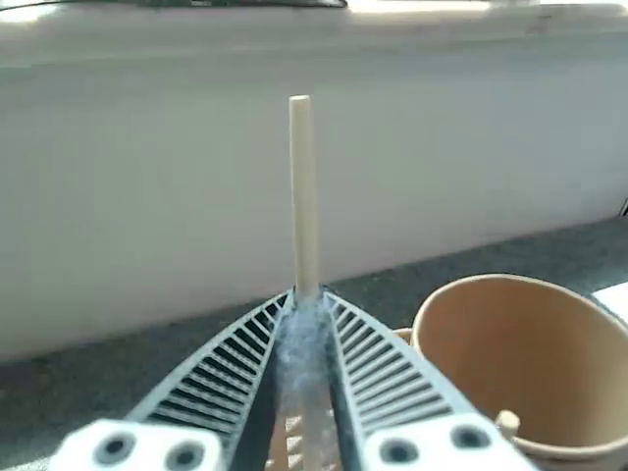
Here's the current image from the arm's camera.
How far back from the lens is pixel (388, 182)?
43.0 cm.

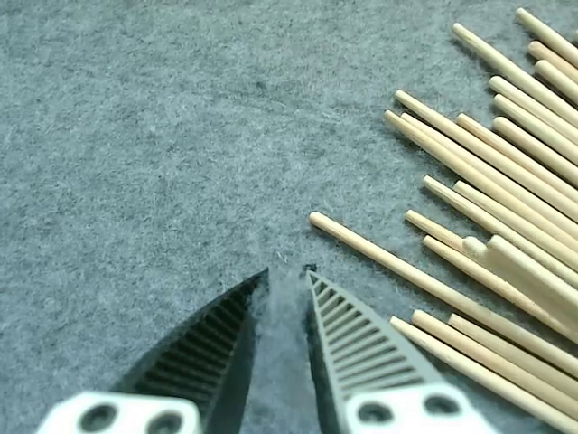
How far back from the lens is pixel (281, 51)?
22.0 cm.

